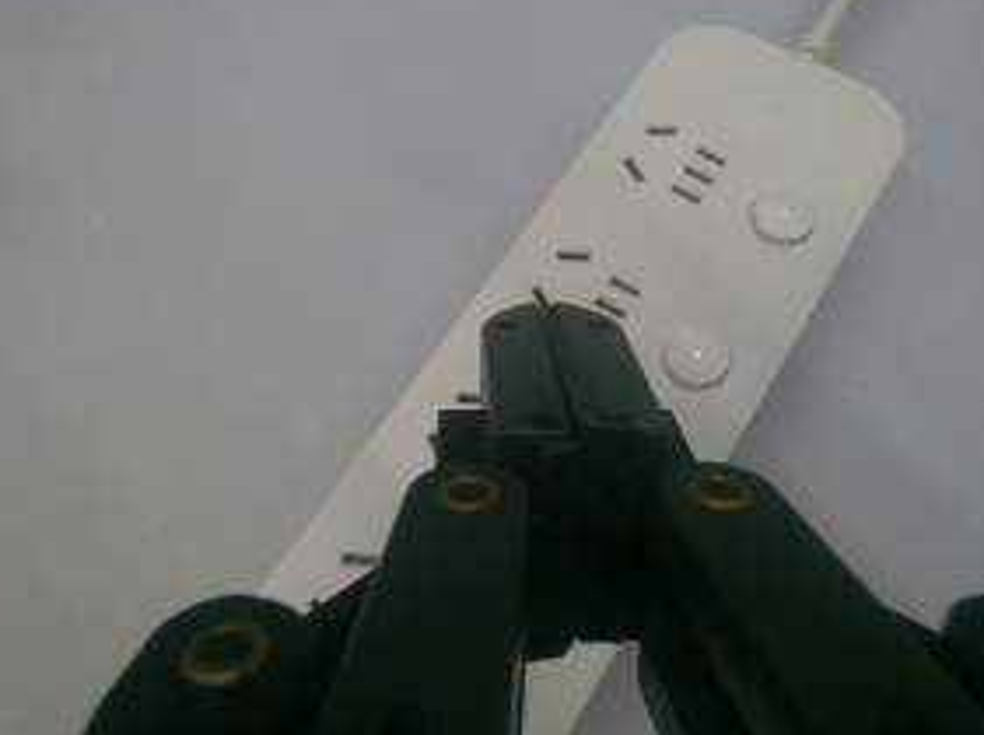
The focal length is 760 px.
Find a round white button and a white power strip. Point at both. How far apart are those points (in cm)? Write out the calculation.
Round white button: at (695, 351), depth ≈ 16.8 cm
White power strip: at (691, 232), depth ≈ 18.0 cm
Gap in the image plane ≈ 2.8 cm
Depth gap = 18.0 − 16.8 = 1.2 cm
Distance = √(gap in the image plane² + depth gap²) = √(2.8² + 1.2²) = 3.0 cm
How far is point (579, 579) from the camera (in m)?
0.07
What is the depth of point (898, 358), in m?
0.20
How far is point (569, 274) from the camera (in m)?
0.18
